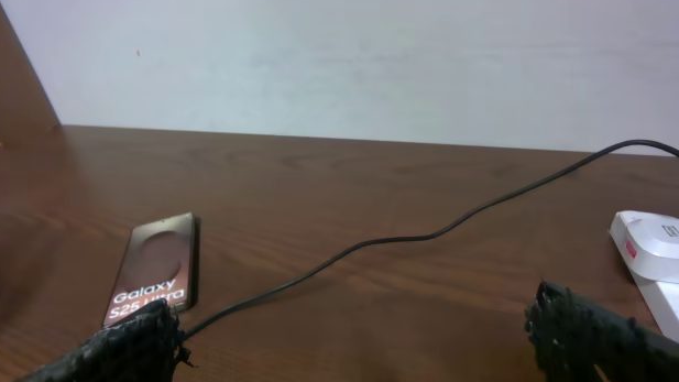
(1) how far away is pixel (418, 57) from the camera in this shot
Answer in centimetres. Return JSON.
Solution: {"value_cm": 54.7}
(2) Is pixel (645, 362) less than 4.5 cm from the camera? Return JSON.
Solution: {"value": false}
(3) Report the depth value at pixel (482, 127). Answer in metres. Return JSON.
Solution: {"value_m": 0.569}
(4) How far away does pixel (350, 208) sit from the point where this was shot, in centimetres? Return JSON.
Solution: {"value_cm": 45.6}
